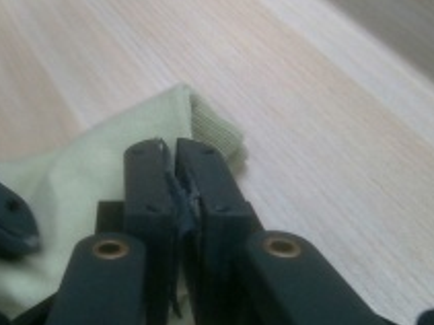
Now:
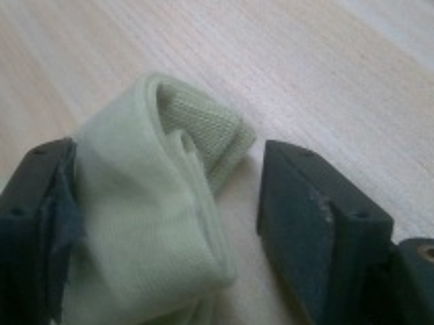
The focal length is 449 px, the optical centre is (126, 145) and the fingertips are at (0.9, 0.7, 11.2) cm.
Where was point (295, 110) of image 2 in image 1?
[273, 129]
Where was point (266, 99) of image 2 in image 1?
[249, 118]
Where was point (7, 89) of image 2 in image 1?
[14, 91]
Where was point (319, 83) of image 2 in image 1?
[295, 109]
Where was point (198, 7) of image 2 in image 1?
[194, 36]
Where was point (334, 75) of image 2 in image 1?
[307, 103]
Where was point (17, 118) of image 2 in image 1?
[22, 118]
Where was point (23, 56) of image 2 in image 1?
[31, 64]
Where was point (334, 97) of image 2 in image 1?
[306, 122]
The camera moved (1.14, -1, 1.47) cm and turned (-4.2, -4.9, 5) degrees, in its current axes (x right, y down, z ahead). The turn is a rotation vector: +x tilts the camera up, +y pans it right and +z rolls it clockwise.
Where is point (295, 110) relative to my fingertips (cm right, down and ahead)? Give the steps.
Same point in image 1: (273, 129)
Lens distortion: small
Corrected for the turn = (273, 129) rotated by (4.2, 4.9, -5) degrees = (314, 80)
Parallax in y = 80 - 110 = -30 px
Pixels from centre = 80 - 145 = -65 px
Depth = (focal length * move down - pixels from centre * move ahead) / parallax = (449 * (-1) - (-65) * 1.47) / (-30) = (-449 - (-95.55)) / (-30) = -353.45 / (-30) = 11.8 cm
Right of the camera = (x - centre x) * depth / focal length = (295 - 126) * 11.8 / 449 = 4.4 cm
Down from the camera = (y - centre y) * depth / focal length = (110 - 145) * 11.8 / 449 = -0.9 cm
From the fingertips = (right, down, depth) - fingertips = (4.4, -0.9, 11.8) - (0.9, 0.7, 11.2) = (3.5, -1.6, 0.6) cm
Would closing now pinch that exact spot? maybe
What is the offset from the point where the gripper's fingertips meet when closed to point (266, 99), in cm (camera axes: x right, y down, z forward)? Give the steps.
Same point in image 1: (249, 118)
Lens distortion: small
Corrected for the turn = (249, 118) rotated by (4.2, 4.9, -5) degrees = (288, 71)
Parallax in y = 71 - 99 = -28 px
Pixels from centre = 71 - 145 = -74 px
Depth = (focal length * move down - pixels from centre * move ahead) / parallax = (449 * (-1) - (-74) * 1.47) / (-28) = (-449 - (-108.78)) / (-28) = -340.22 / (-28) = 12.2 cm
Right of the camera = (x - centre x) * depth / focal length = (266 - 126) * 12.2 / 449 = 3.8 cm
Down from the camera = (y - centre y) * depth / focal length = (99 - 145) * 12.2 / 449 = -1.2 cm
From the fingertips = (right, down, depth) - fingertips = (3.8, -1.2, 12.2) - (0.9, 0.7, 11.2) = (2.9, -1.9, 1.0) cm
Would closing now pinch that exact spot? maybe
